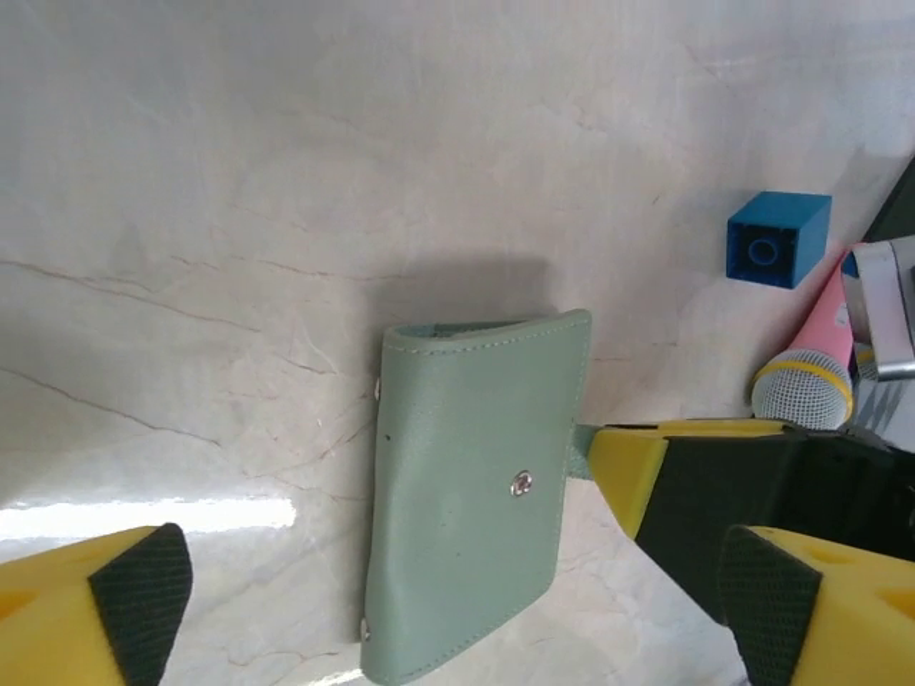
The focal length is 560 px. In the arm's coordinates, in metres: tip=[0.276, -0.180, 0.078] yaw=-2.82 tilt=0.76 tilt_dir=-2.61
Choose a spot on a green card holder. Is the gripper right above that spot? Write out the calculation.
Green card holder: at (481, 399)
Going straight down, the gripper lands at: (279, 436)
Error right in the picture: about 0.046 m
Error up in the picture: about 0.003 m
Picture right, in the arm's axes = (cos(yaw), sin(yaw)) = (cos(-2.82), sin(-2.82)) = (-0.949, -0.316)
Picture up, in the arm's axes = (-sin(yaw), cos(yaw)) = (0.316, -0.949)
Move = error right * picture right + error up * picture up = 0.046 * (-0.949, -0.316) + 0.003 * (0.316, -0.949) = (-0.043, -0.017) m
Goal = tip + move = (0.276, -0.180) + (-0.043, -0.017) = (0.233, -0.197) m
Distance to move = sqrt((-0.043)^2 + (-0.017)^2) = 0.046 m
Lined up (within 0.02 m)? 0.046 >= 0.02, so no
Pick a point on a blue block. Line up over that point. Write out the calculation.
Blue block: at (777, 236)
Going straight down, the gripper lands at: (279, 436)
Error right in the picture: about 0.234 m
Error up in the picture: about 0.031 m
Picture right, in the arm's axes = (cos(yaw), sin(yaw)) = (cos(-2.82), sin(-2.82)) = (-0.949, -0.316)
Picture up, in the arm's axes = (-sin(yaw), cos(yaw)) = (0.316, -0.949)
Move = error right * picture right + error up * picture up = 0.234 * (-0.949, -0.316) + 0.031 * (0.316, -0.949) = (-0.212, -0.103) m
Goal = tip + move = (0.276, -0.180) + (-0.212, -0.103) = (0.064, -0.283) m
Distance to move = sqrt((-0.212)^2 + (-0.103)^2) = 0.236 m
Lined up to begin with (within 0.02 m)? 0.236 >= 0.02, so no
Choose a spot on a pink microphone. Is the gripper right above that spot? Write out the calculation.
Pink microphone: at (802, 386)
Going straight down, the gripper lands at: (279, 436)
Error right in the picture: about 0.294 m
Error up in the picture: about -0.058 m (measured in the arm's xy plane; from this camera angle, the point appears above the landing spot)
Picture right, in the arm's axes = (cos(yaw), sin(yaw)) = (cos(-2.82), sin(-2.82)) = (-0.949, -0.316)
Picture up, in the arm's axes = (-sin(yaw), cos(yaw)) = (0.316, -0.949)
Move = error right * picture right + error up * picture up = 0.294 * (-0.949, -0.316) + (-0.058) * (0.316, -0.949) = (-0.297, -0.038) m
Goal = tip + move = (0.276, -0.180) + (-0.297, -0.038) = (-0.021, -0.218) m
Distance to move = sqrt((-0.297)^2 + (-0.038)^2) = 0.299 m
Lined up (within 0.02 m)? 0.299 >= 0.02, so no
